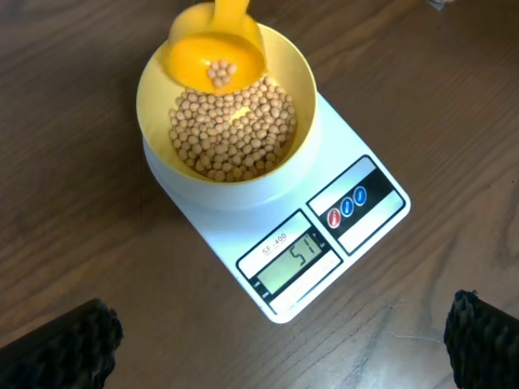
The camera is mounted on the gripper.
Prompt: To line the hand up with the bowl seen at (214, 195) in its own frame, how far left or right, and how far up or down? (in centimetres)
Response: 4.6 cm left, 3.1 cm down.

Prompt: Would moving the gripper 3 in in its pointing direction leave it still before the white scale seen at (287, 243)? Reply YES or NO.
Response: YES.

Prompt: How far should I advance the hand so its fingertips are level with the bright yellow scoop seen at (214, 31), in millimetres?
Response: 178 mm.

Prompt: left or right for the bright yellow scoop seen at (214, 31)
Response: Left.

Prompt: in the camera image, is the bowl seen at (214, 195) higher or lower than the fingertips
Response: Higher.

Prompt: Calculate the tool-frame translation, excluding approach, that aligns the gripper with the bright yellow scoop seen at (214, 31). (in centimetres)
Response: 4.4 cm left, 6.7 cm up.

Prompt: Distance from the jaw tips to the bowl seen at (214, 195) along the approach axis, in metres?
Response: 0.140 m.

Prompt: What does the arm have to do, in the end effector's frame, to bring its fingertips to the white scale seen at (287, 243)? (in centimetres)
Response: 0.3 cm right, 8.5 cm down, 16.2 cm forward.

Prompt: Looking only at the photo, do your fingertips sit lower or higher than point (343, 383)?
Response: Higher.

